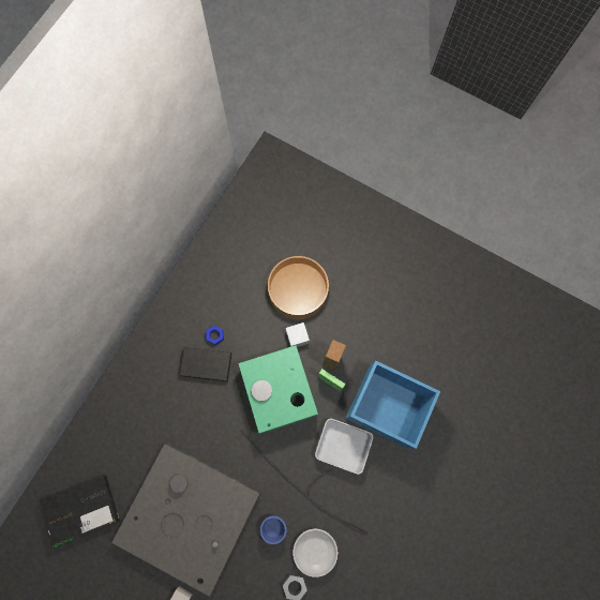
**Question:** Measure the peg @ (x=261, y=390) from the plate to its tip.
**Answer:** 1 cm

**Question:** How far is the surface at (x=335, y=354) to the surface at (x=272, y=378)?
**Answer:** 13 cm

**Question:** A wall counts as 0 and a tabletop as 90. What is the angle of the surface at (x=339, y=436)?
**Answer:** 90°

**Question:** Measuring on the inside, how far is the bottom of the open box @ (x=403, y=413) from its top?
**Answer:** 10 cm

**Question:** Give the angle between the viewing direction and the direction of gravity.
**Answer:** 14°

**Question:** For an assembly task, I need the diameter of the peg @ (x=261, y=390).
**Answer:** 4 cm

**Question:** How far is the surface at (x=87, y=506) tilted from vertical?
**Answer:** 90°

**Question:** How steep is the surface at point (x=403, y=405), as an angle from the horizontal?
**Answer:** 0°

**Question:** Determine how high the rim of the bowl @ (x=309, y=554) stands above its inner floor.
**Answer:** 2 cm

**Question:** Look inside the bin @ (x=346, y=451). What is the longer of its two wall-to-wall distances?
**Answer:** 9 cm

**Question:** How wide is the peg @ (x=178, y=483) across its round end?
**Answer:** 3 cm

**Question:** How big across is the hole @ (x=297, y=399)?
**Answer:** 3 cm

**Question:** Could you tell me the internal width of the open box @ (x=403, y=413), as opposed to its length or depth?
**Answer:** 10 cm

